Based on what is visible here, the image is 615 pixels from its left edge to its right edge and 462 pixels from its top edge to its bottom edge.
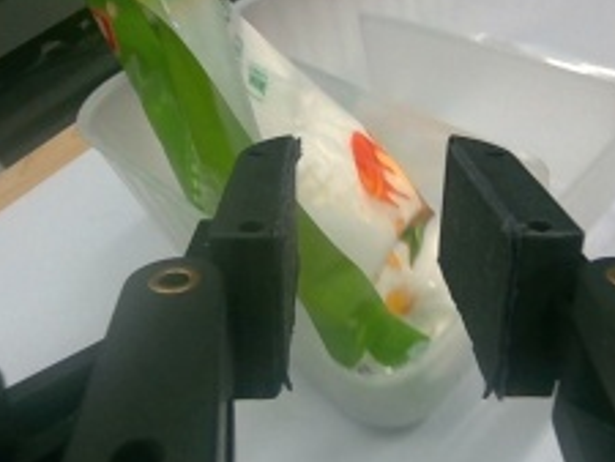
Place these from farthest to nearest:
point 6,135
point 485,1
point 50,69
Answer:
1. point 50,69
2. point 6,135
3. point 485,1

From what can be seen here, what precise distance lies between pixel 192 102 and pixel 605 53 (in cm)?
24.7

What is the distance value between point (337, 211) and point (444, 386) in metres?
0.07

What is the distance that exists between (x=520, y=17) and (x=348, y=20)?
0.11 m

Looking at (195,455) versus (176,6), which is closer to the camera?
(195,455)

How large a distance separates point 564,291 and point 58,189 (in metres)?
0.32

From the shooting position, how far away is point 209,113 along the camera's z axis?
13.0 cm

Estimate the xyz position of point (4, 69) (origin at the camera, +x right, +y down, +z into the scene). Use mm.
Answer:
(-971, -519, 1907)

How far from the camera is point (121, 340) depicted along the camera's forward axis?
0.07 m

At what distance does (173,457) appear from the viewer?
5.2cm

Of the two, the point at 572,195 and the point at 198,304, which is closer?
the point at 198,304

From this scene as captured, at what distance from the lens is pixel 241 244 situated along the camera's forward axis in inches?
3.14

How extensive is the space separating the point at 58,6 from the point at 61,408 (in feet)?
5.78

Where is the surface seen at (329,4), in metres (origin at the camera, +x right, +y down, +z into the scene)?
(0.010, -0.103, 0.263)

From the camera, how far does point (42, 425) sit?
68 mm

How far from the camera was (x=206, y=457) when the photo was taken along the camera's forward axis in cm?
5.2

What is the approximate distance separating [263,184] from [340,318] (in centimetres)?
7.4

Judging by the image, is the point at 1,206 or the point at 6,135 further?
the point at 6,135

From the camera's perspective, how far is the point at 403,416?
19.1 cm

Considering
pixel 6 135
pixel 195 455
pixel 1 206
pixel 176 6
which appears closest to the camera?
pixel 195 455

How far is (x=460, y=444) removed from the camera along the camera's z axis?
193 millimetres

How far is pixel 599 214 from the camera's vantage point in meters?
0.23

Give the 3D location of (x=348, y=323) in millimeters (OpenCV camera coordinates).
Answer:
(11, 25, 163)
